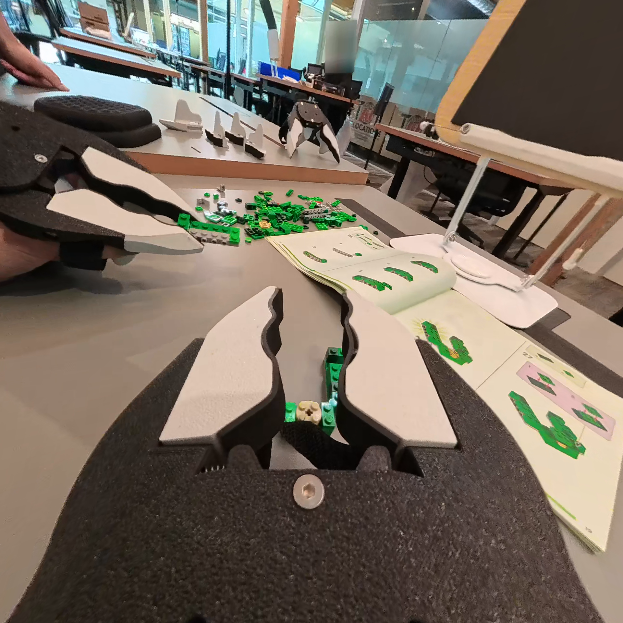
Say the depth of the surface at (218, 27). 4792 mm.
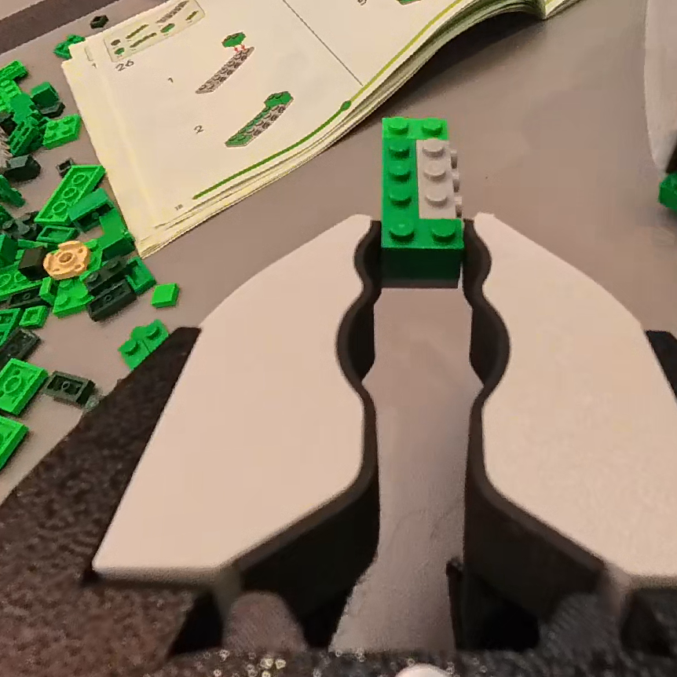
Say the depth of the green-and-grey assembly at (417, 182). 137 mm.
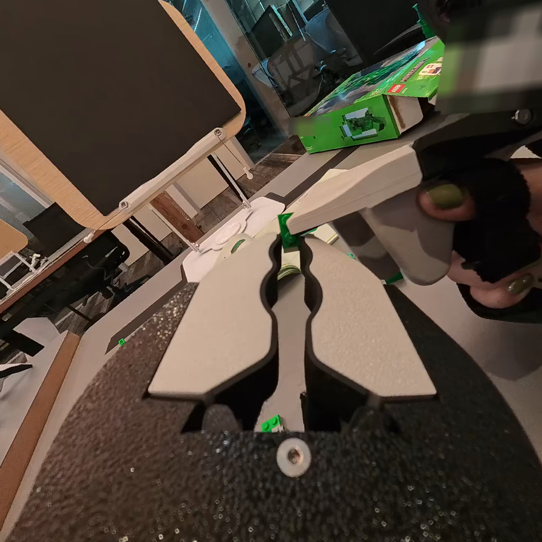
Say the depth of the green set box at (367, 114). 460 mm.
